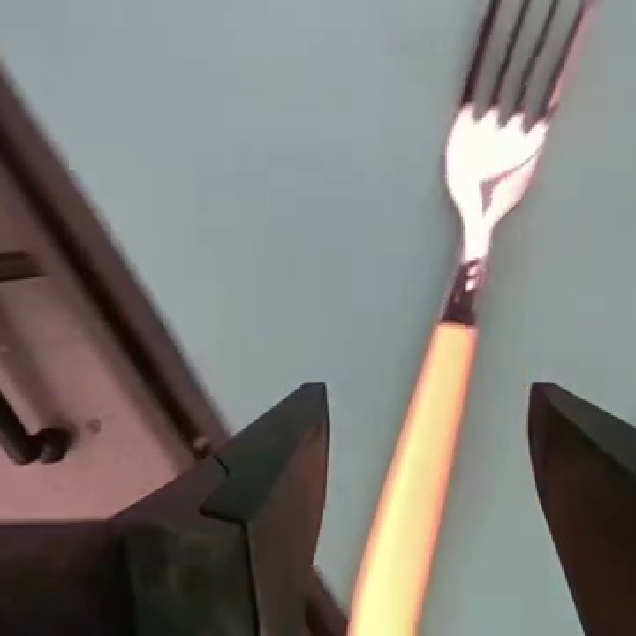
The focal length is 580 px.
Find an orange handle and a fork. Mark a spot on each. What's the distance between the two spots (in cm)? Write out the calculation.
Orange handle: at (393, 575), depth ≈ 15.9 cm
Fork: at (495, 142), depth ≈ 14.6 cm
Difference in the image plane ≈ 11.8 cm
Depth difference = 15.9 − 14.6 = 1.3 cm
Straight-line distance = √(difference in the image plane² + depth difference²) = √(11.8² + 1.3²) = 11.9 cm
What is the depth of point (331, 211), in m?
0.149
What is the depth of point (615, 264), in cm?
15.7
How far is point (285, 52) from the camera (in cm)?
13.8
